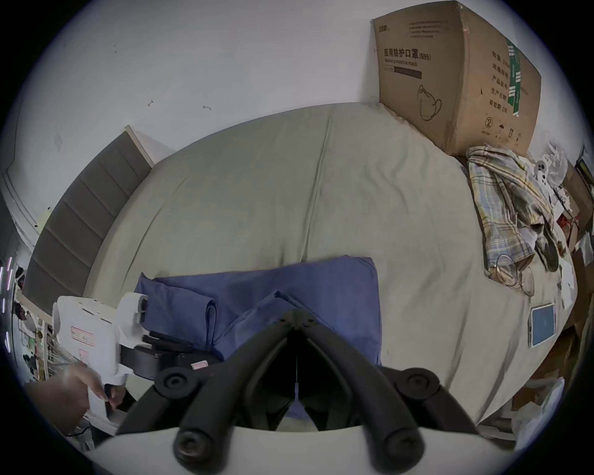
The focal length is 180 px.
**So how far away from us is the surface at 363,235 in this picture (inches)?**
The camera is 10.2 in from the surface at 363,235.

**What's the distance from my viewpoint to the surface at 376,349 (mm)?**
Its depth is about 162 mm.

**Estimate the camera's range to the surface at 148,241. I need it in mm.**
381 mm.

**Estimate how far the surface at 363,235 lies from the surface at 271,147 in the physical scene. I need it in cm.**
Close to 41.4 cm.

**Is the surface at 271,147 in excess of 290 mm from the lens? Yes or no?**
Yes.

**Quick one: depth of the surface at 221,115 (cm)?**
Close to 76.0 cm.

